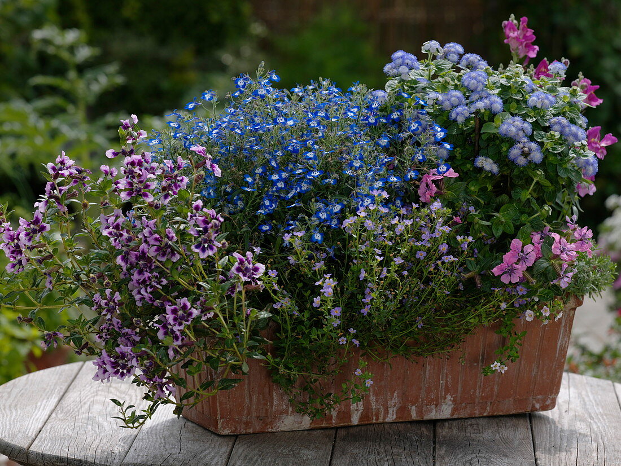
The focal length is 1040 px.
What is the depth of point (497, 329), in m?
1.225
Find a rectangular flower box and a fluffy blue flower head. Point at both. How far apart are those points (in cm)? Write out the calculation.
Rectangular flower box: at (410, 385), depth ≈ 123.4 cm
Fluffy blue flower head: at (401, 64), depth ≈ 126.6 cm
Gap across the image ≈ 38.8 cm
Depth gap = 126.6 − 123.4 = 3.2 cm
Distance = √(gap across the image² + depth gap²) = √(38.8² + 3.2²) = 38.9 cm
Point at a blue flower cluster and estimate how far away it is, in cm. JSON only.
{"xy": [312, 150], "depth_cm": 118.9}
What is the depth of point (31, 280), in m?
1.142
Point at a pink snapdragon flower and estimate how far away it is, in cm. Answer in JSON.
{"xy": [520, 38], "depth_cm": 136.0}
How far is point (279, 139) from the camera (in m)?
1.190
